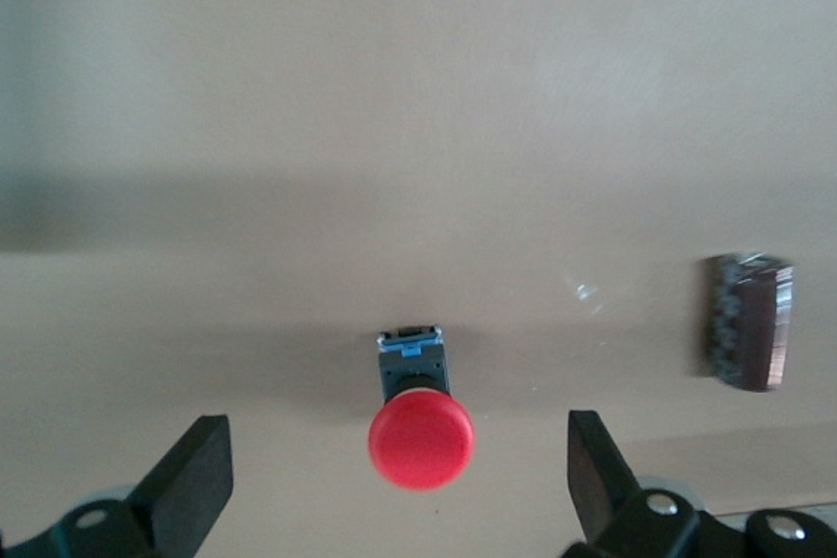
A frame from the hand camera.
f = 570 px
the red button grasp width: 38 millimeters.
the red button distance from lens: 203 millimeters.
